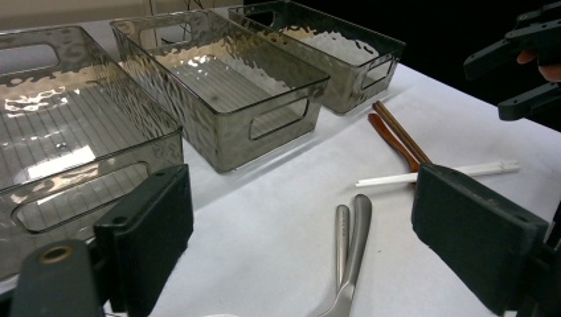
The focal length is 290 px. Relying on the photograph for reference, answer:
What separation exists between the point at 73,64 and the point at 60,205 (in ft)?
0.734

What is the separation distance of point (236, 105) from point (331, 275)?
0.256m

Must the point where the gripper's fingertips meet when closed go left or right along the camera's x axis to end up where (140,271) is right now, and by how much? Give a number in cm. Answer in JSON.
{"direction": "left", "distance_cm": 4.2}

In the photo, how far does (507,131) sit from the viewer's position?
1.446 feet

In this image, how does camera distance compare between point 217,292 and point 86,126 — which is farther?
point 86,126

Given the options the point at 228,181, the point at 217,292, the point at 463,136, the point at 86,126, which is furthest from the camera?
the point at 463,136

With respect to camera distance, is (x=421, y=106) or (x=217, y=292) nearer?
(x=217, y=292)

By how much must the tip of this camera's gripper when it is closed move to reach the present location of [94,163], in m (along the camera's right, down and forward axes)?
(-0.134, -0.005, 0.077)

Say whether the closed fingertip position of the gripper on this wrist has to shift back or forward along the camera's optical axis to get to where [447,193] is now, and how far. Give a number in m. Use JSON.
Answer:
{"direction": "back", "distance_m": 0.043}

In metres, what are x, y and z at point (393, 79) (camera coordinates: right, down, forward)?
(0.207, -0.146, 0.524)

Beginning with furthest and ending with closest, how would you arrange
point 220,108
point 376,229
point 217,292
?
1. point 220,108
2. point 376,229
3. point 217,292

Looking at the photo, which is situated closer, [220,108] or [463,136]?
[220,108]

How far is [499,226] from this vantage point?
2.39 inches

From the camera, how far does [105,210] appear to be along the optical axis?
220 mm

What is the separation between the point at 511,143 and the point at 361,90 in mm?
235

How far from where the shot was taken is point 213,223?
25.6 cm

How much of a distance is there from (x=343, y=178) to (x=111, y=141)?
10.15 inches

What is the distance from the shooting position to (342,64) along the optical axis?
0.370 m

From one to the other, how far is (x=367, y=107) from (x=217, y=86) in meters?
0.228

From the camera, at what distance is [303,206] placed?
0.930 feet

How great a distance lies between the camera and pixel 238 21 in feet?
1.583

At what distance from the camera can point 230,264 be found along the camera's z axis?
23.1 centimetres

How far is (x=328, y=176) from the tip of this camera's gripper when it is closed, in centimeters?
21.0

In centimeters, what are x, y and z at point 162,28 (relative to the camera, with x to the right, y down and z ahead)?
(-17.6, -19.5, 42.4)

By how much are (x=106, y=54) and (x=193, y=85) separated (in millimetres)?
123

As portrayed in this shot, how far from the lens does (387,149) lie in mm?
368

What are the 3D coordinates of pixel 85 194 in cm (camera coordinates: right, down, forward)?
(-17.6, 3.2, 25.8)
